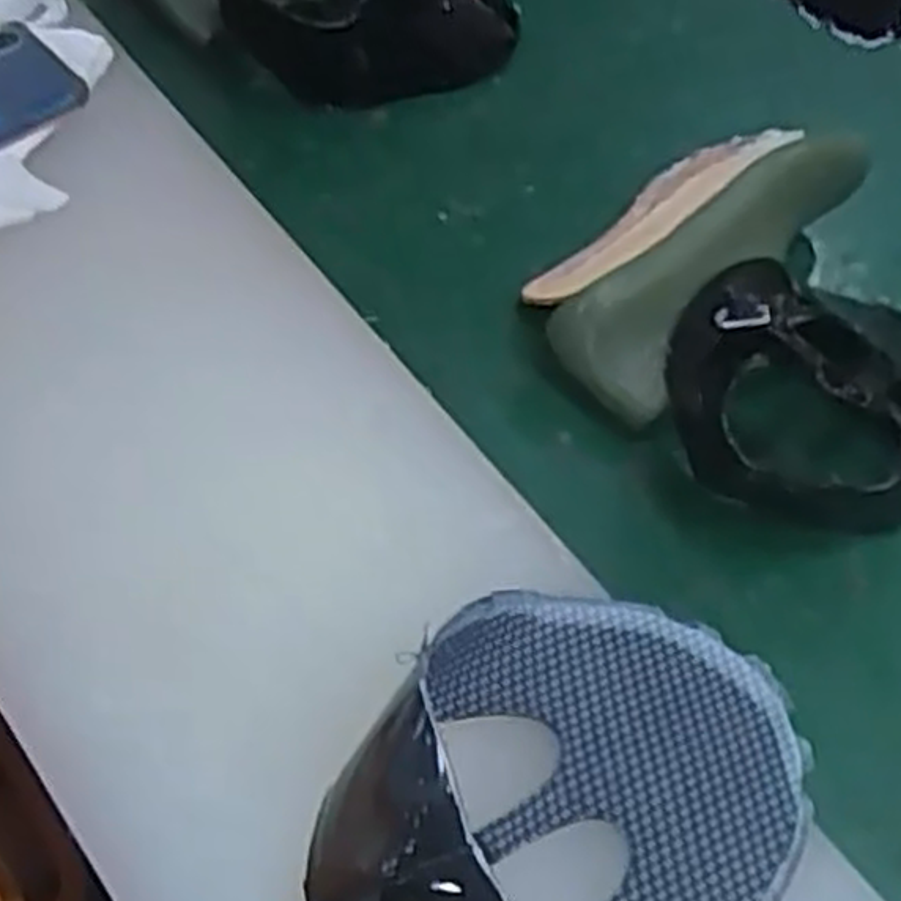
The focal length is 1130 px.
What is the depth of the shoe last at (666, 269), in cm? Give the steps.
Edge pixels: (850, 135), (600, 404)
Actual size ≈ 20.3 cm
Size in pixels = √((850 − 600)² + (404 − 135)²) = 367 px
Distance from the camera = focal length × actual size / size in pixels = 1130 × 20.3 / 367 = 62.5 cm
